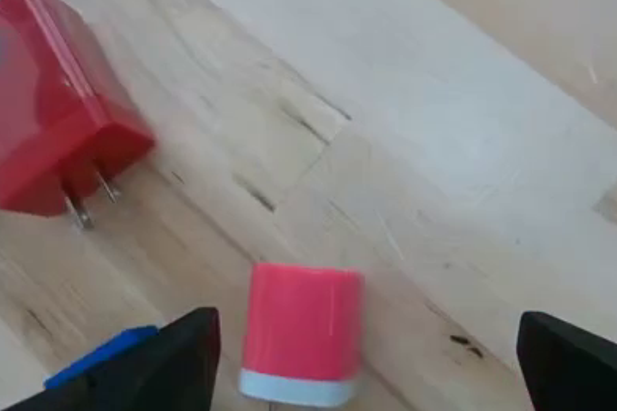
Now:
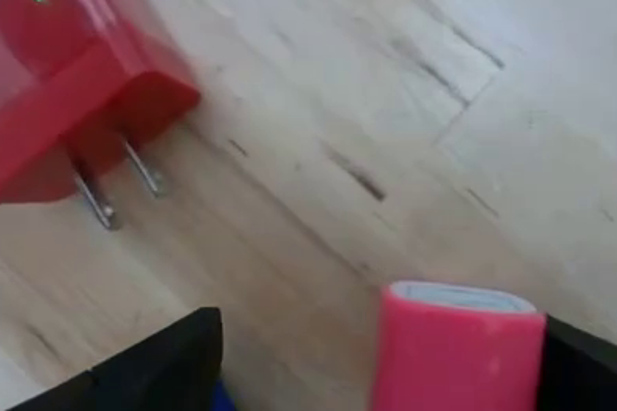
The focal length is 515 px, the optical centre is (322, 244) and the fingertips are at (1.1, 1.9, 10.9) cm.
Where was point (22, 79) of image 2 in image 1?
[33, 129]
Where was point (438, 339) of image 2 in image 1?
[287, 287]
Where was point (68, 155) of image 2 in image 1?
[60, 179]
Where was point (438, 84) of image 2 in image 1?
[308, 131]
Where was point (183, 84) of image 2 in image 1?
[139, 134]
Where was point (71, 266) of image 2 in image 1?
[60, 264]
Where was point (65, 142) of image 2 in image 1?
[58, 170]
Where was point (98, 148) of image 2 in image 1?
[81, 177]
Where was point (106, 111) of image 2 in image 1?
[84, 149]
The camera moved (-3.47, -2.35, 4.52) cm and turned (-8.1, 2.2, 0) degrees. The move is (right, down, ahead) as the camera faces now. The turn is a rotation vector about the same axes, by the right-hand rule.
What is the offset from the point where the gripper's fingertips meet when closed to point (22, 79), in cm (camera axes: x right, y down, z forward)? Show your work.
In image 1: (33, 129)
Lens distortion: small
With the camera's turn undone = (33, 129) rotated by (8.1, -2.2, 0) degrees = (-7, 46)
Disparity in y = 46 - 79 = -33 px
Pixels from centre = 46 - 244 = -198 px
Depth = (focal length × move down - pixels from centre × move ahead) / disparity = (515 × (-2.35) - (-198) × 4.52) / (-33) = (-1210.25 - (-894.96)) / (-33) = -315.29 / (-33) = 9.6 cm
Right of the camera = (x - centre x) × depth / focal length = (22 - 322) × 9.6 / 515 = -5.6 cm
Down from the camera = (y - centre y) × depth / focal length = (79 - 244) × 9.6 / 515 = -3.1 cm
From the fingertips = (right, down, depth) - fingertips = (-5.6, -3.1, 9.6) - (1.1, 1.9, 10.9) = (-6.7, -5.0, -1.3) cm
Between the fingers? no
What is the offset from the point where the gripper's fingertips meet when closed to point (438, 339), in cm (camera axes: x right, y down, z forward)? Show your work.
In image 1: (287, 287)
Lens distortion: small
With the camera's turn undone = (287, 287) rotated by (8.1, -2.2, 0) degrees = (267, 214)
Disparity in x = 267 - 438 = -171 px
Pixels from centre = 267 - 322 = -55 px
Depth = (focal length × move right - pixels from centre × move ahead) / disparity = (515 × (-3.47) - (-55) × 4.52) / (-171) = (-1787.05 - (-248.6)) / (-171) = -1538.45 / (-171) = 9.0 cm
Right of the camera = (x - centre x) × depth / focal length = (438 - 322) × 9.0 / 515 = 2.0 cm
Down from the camera = (y - centre y) × depth / focal length = (339 - 244) × 9.0 / 515 = 1.7 cm
From the fingertips = (right, down, depth) - fingertips = (2.0, 1.7, 9.0) - (1.1, 1.9, 10.9) = (0.9, -0.2, -1.9) cm
Between the fingers? yes
